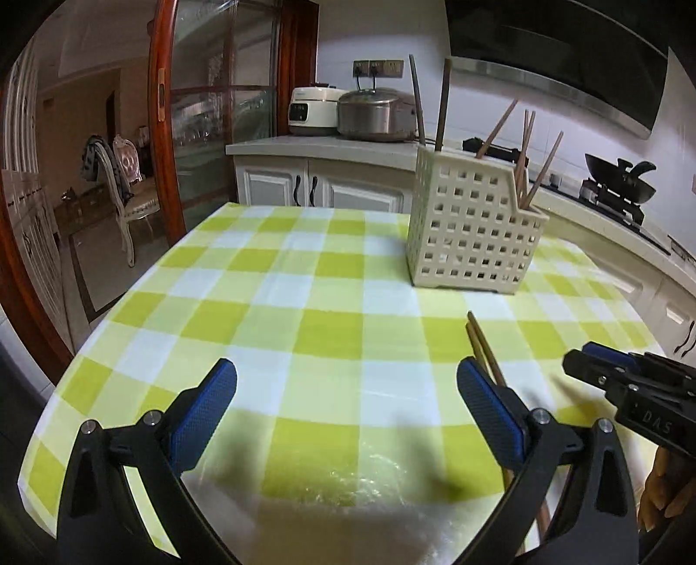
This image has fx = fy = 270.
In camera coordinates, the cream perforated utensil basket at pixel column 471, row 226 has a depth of 24.4 centimeters.
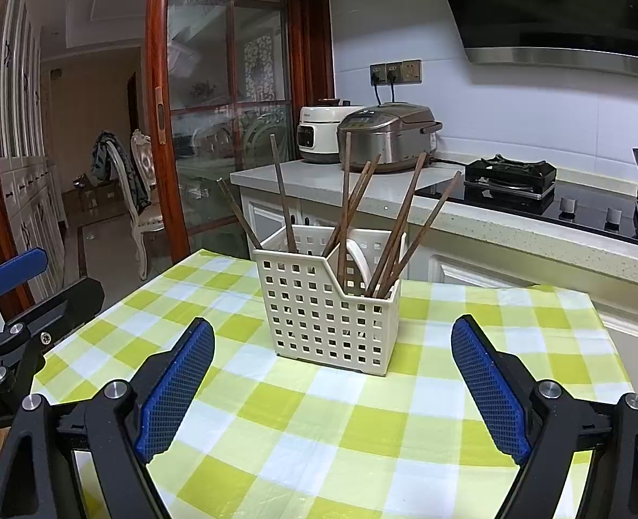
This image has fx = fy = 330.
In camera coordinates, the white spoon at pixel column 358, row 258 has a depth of 37.2 centimeters.
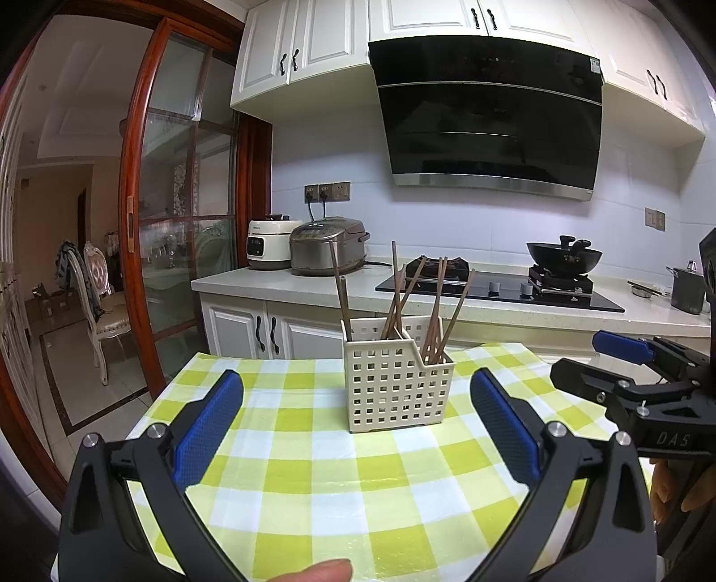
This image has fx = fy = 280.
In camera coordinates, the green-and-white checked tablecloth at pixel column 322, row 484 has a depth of 26.7 centimeters.
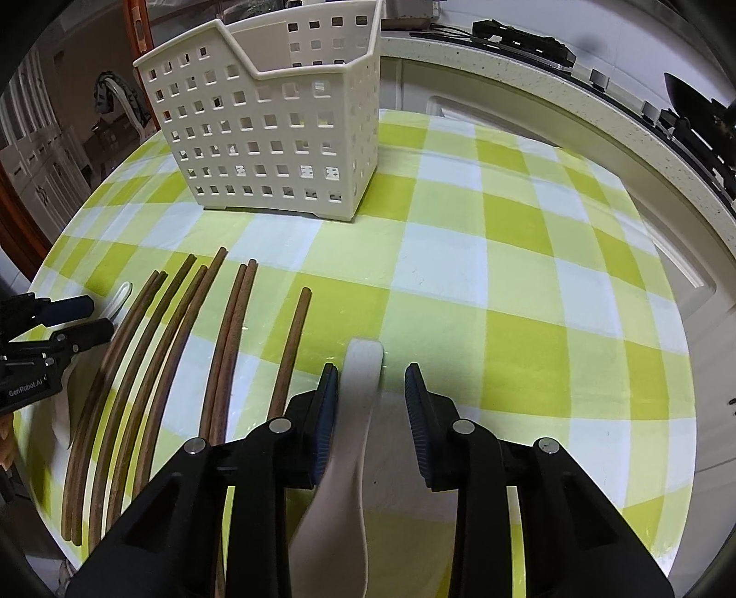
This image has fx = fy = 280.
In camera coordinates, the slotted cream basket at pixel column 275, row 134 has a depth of 13.5 centimeters.
